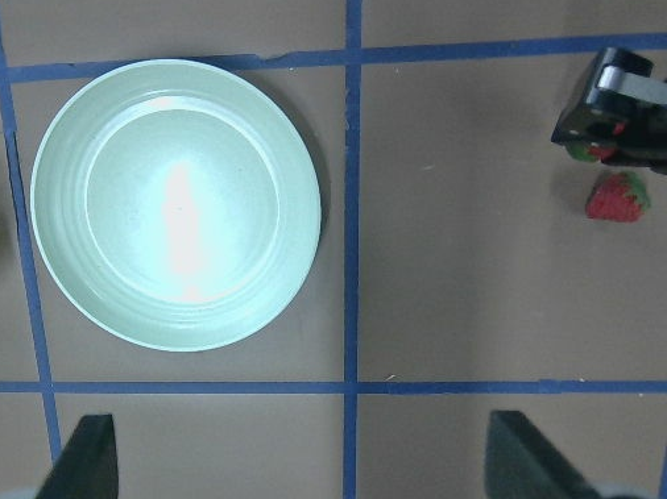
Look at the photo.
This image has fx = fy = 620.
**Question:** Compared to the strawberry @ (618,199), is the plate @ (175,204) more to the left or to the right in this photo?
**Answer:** left

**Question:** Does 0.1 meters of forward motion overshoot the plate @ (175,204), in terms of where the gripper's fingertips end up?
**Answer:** no

